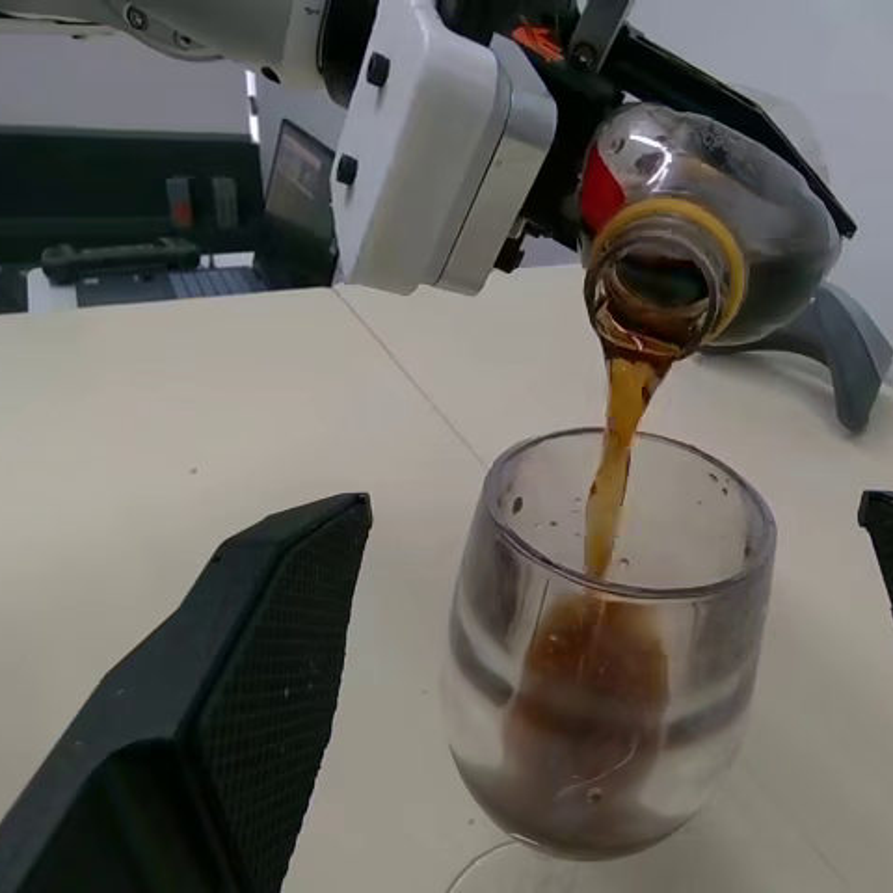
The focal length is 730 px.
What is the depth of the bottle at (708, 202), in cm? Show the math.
Physical size ≈ 4.3 cm
Endpoints: (705, 117), (714, 344)
Size in pixels = √((714 - 705)² + (344 - 117)²) = 227 px
Distance = focal length × physical size / size in pixels = 730 × 4.3 / 227 = 13.8 cm
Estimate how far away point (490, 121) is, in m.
0.132
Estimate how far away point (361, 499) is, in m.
0.101
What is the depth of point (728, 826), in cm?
27.2
